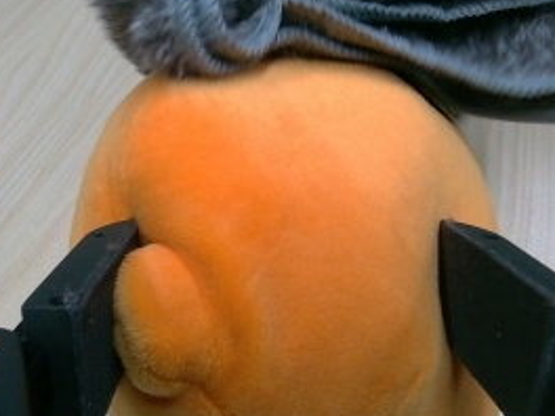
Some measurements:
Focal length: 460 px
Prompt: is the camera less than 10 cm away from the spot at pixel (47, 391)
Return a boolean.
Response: true

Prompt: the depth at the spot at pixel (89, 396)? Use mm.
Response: I'd estimate 67 mm.

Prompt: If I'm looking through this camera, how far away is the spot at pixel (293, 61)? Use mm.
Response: Looks like 93 mm.

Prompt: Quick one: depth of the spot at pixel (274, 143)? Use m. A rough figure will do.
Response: Maybe 0.08 m.

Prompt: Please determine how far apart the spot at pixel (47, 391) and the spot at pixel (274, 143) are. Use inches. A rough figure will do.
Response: Around 2 in.

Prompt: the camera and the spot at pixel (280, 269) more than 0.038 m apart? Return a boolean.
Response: true

